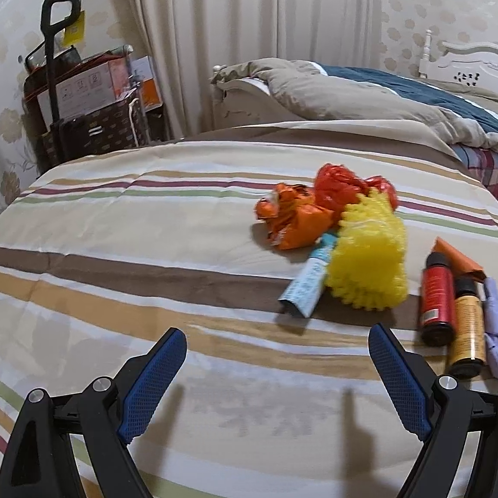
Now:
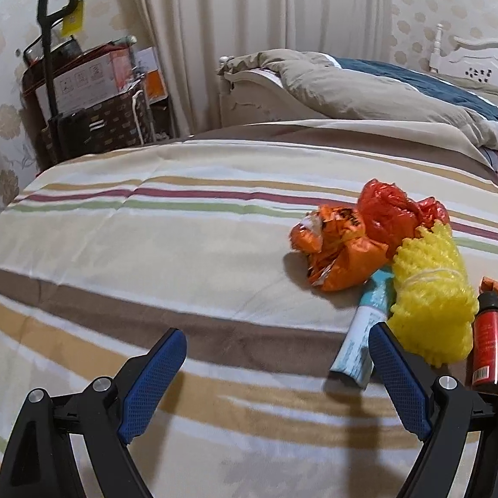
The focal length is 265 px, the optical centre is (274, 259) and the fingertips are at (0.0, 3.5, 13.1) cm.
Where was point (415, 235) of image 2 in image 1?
[355, 201]
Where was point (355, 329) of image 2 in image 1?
[301, 273]
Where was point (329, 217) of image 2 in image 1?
[283, 189]
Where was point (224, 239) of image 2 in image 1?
[204, 215]
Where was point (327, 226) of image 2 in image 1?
[282, 197]
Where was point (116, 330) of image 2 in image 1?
[112, 283]
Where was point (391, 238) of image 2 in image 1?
[338, 207]
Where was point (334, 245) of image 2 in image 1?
[287, 211]
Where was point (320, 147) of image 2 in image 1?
[292, 145]
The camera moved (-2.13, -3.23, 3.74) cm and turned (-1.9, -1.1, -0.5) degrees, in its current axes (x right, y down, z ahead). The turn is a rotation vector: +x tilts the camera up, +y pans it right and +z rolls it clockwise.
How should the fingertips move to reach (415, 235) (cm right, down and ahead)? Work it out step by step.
In image 1: (355, 201)
Lens distortion: too large to triangulate
Depth by eye ≈ 15.5 cm
Right of the camera ≈ 9.2 cm
Down from the camera ≈ -1.6 cm
Offset = (right, down, depth) - fingertips = (9.2, -1.6, 15.5) - (0.0, 3.5, 13.1) = (9.2, -5.1, 2.4) cm
Between the fingers? no
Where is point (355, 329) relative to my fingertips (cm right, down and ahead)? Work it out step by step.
In image 1: (301, 273)
Lens distortion: small
Corrected for the turn = (301, 273) rotated by (1.9, 1.1, 0.5) degrees = (306, 264)
Shift in y = 264 - 329 = -65 px
Pixels from centre = 264 - 259 = 5 px
Depth = (focal length · move down - pixels from centre · move ahead) / shift = (265 · (-3.23) - 5 · 3.74) / (-65) = (-855.95 - 18.7) / (-65) = -874.65 / (-65) = 13.5 cm
Right of the camera ≈ 4.4 cm
Down from the camera ≈ 3.8 cm
Offset = (right, down, depth) - fingertips = (4.4, 3.8, 13.5) - (0.0, 3.5, 13.1) = (4.4, 0.3, 0.4) cm
Between the fingers? maybe
